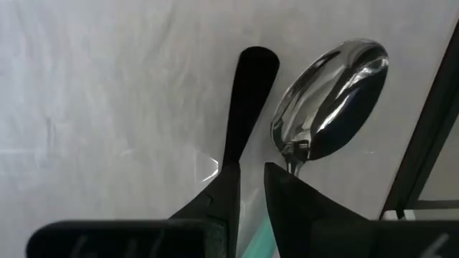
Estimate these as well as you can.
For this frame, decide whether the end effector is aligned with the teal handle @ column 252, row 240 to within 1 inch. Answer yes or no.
No.
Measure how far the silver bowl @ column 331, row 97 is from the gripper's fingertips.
4.8 centimetres.
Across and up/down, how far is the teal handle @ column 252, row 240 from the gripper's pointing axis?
0.2 centimetres to the right and 5.0 centimetres down.
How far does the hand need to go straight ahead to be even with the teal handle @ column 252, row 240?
0.8 centimetres.
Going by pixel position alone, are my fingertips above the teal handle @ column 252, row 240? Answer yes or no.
Yes.
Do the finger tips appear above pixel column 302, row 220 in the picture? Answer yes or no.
Yes.
